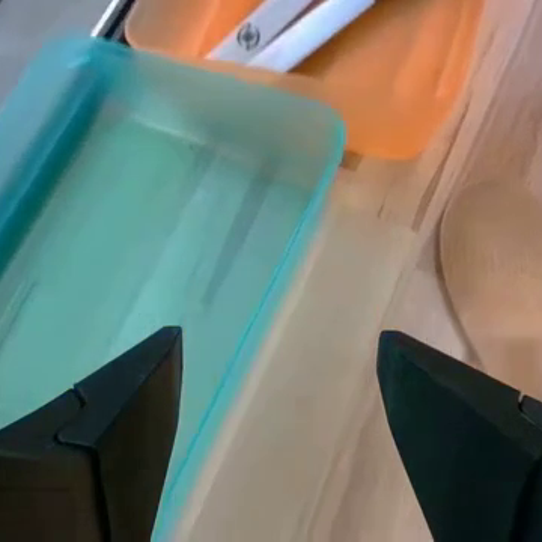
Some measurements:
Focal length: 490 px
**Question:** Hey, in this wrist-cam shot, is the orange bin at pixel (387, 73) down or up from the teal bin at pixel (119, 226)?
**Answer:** up

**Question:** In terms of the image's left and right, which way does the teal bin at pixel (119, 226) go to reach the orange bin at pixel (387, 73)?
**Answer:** right

